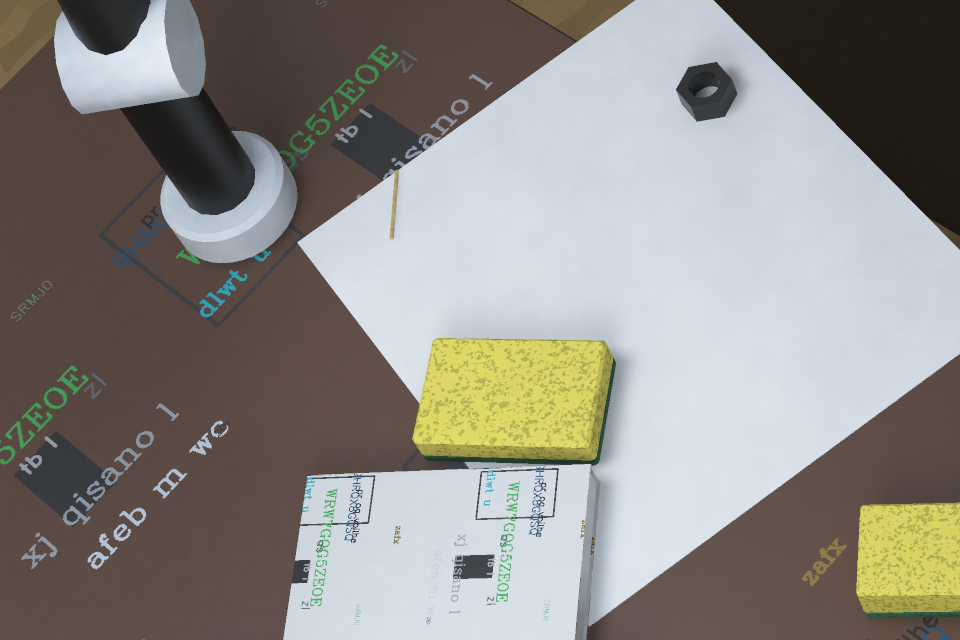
depth of the sponge at <515, 401> Approx. 1.59 m.
Depth reading at the nut at <704, 80>? Approx. 1.69 m.
Judge whether point <51, 2> lies more than 5 m away from the camera. (yes/no) No.
Estimate how far from the lens point <550, 593> is. Approx. 1.52 m.
